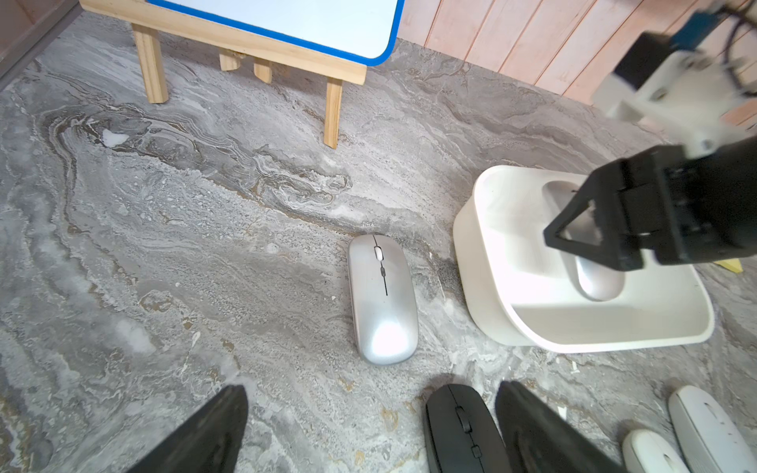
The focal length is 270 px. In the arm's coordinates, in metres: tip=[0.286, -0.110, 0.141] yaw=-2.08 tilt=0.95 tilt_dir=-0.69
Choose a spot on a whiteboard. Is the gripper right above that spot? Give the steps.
Whiteboard: pixel (345, 28)
Going straight down, the gripper lands at: (332, 386)
Gap right in the picture ≈ -0.018 m (measured parallel to the ground, though from here the point appears right of the landing spot)
Gap up in the picture ≈ 0.253 m
Picture right, in the arm's axes = (cos(yaw), sin(yaw)) = (cos(-2.08), sin(-2.08)) = (-0.487, -0.873)
Picture up, in the arm's axes = (-sin(yaw), cos(yaw)) = (0.873, -0.487)
Move = gap right × picture right + gap up × picture up = -0.018 × (-0.487, -0.873) + 0.253 × (0.873, -0.487) = (0.230, -0.107) m
Target = tip + move = (0.286, -0.110) + (0.230, -0.107) = (0.516, -0.217) m
Distance to move = √(0.230² + (-0.107)²) = 0.254 m
Lined up (within 0.02 m)? 0.254 ≥ 0.02, so no
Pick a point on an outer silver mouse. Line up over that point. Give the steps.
Outer silver mouse: pixel (385, 311)
Going straight down, the gripper lands at: (332, 386)
Gap right in the picture ≈ 0.036 m
Gap up in the picture ≈ 0.051 m
Picture right, in the arm's axes = (cos(yaw), sin(yaw)) = (cos(-2.08), sin(-2.08)) = (-0.487, -0.873)
Picture up, in the arm's axes = (-sin(yaw), cos(yaw)) = (0.873, -0.487)
Move = gap right × picture right + gap up × picture up = 0.036 × (-0.487, -0.873) + 0.051 × (0.873, -0.487) = (0.027, -0.056) m
Target = tip + move = (0.286, -0.110) + (0.027, -0.056) = (0.313, -0.166) m
Distance to move = √(0.027² + (-0.056)²) = 0.062 m
Already lined up (within 0.02 m)? 0.062 ≥ 0.02, so no
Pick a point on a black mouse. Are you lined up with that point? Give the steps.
Black mouse: pixel (463, 440)
Going straight down, the gripper lands at: (332, 386)
Gap right in the picture ≈ 0.094 m
Gap up in the picture ≈ -0.032 m
Picture right, in the arm's axes = (cos(yaw), sin(yaw)) = (cos(-2.08), sin(-2.08)) = (-0.487, -0.873)
Picture up, in the arm's axes = (-sin(yaw), cos(yaw)) = (0.873, -0.487)
Move = gap right × picture right + gap up × picture up = 0.094 × (-0.487, -0.873) + (-0.032) × (0.873, -0.487) = (-0.074, -0.066) m
Target = tip + move = (0.286, -0.110) + (-0.074, -0.066) = (0.212, -0.176) m
Distance to move = √((-0.074)² + (-0.066)²) = 0.099 m
Lined up (within 0.02 m)? 0.099 ≥ 0.02, so no
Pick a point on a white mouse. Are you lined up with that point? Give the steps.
White mouse: pixel (650, 455)
Going straight down, the gripper lands at: (332, 386)
Gap right in the picture ≈ 0.278 m
Gap up in the picture ≈ -0.051 m
Picture right, in the arm's axes = (cos(yaw), sin(yaw)) = (cos(-2.08), sin(-2.08)) = (-0.487, -0.873)
Picture up, in the arm's axes = (-sin(yaw), cos(yaw)) = (0.873, -0.487)
Move = gap right × picture right + gap up × picture up = 0.278 × (-0.487, -0.873) + (-0.051) × (0.873, -0.487) = (-0.180, -0.218) m
Target = tip + move = (0.286, -0.110) + (-0.180, -0.218) = (0.106, -0.328) m
Distance to move = √((-0.180)² + (-0.218)²) = 0.283 m
Lined up (within 0.02 m)? 0.283 ≥ 0.02, so no
